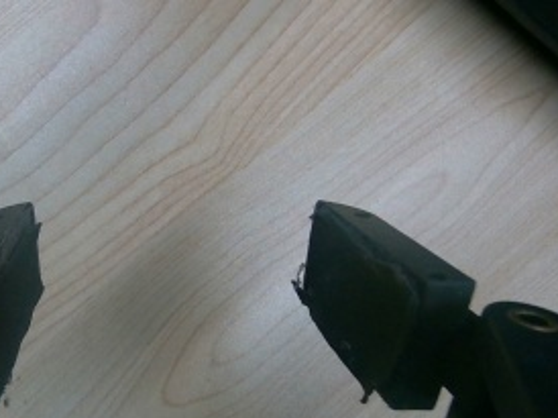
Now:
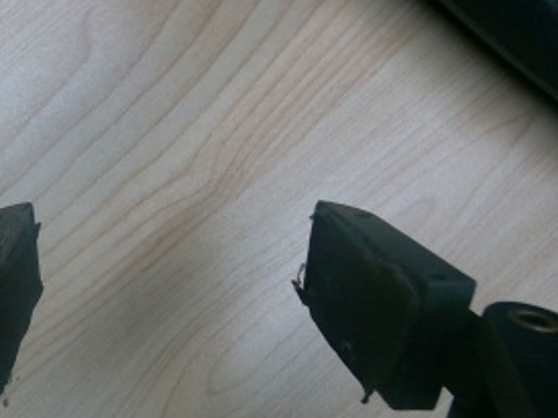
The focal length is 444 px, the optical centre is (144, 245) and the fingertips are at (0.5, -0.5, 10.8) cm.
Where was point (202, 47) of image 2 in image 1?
[213, 14]
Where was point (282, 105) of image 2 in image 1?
[293, 74]
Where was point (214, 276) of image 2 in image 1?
[221, 245]
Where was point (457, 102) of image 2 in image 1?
[473, 75]
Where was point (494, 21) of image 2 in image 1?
out of view
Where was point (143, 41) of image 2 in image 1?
[154, 6]
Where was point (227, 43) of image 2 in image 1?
[239, 10]
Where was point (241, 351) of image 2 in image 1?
[246, 323]
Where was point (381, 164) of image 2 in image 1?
[393, 136]
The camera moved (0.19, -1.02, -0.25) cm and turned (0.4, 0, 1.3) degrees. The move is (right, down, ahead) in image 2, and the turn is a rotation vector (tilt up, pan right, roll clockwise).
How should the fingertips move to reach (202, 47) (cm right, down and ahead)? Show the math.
Match in image 1: (213, 14)
Lens distortion: small
With the camera's turn undone = (213, 14) rotated by (-0.4, 0, -1.3) degrees = (208, 16)
Disparity in y = 16 - 47 = -31 px
Pixels from centre = 16 - 245 = -229 px
Depth = (focal length * move down - pixels from centre * move ahead) / disparity = (444 * (-1.02) - (-229) * (-0.25)) / (-31) = (-452.88 - 57.25) / (-31) = -510.13 / (-31) = 16.5 cm
Right of the camera = (x - centre x) * depth / focal length = (202 - 144) * 16.5 / 444 = 2.2 cm
Down from the camera = (y - centre y) * depth / focal length = (47 - 245) * 16.5 / 444 = -7.4 cm
From the fingertips = (right, down, depth) - fingertips = (2.2, -7.4, 16.5) - (0.5, -0.5, 10.8) = (1.7, -6.9, 5.7) cm
Between the fingers? no
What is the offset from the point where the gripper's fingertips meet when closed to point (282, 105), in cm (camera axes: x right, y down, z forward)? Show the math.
Match in image 1: (293, 74)
Lens distortion: small
With the camera's turn undone = (293, 74) rotated by (-0.4, 0, -1.3) degrees = (289, 74)
Disparity in y = 74 - 105 = -31 px
Pixels from centre = 74 - 245 = -171 px
Depth = (focal length * move down - pixels from centre * move ahead) / disparity = (444 * (-1.02) - (-171) * (-0.25)) / (-31) = (-452.88 - 42.75) / (-31) = -495.63 / (-31) = 16.0 cm
Right of the camera = (x - centre x) * depth / focal length = (282 - 144) * 16.0 / 444 = 5.0 cm
Down from the camera = (y - centre y) * depth / focal length = (105 - 245) * 16.0 / 444 = -5.0 cm
From the fingertips = (right, down, depth) - fingertips = (5.0, -5.0, 16.0) - (0.5, -0.5, 10.8) = (4.5, -4.5, 5.2) cm
Between the fingers? no
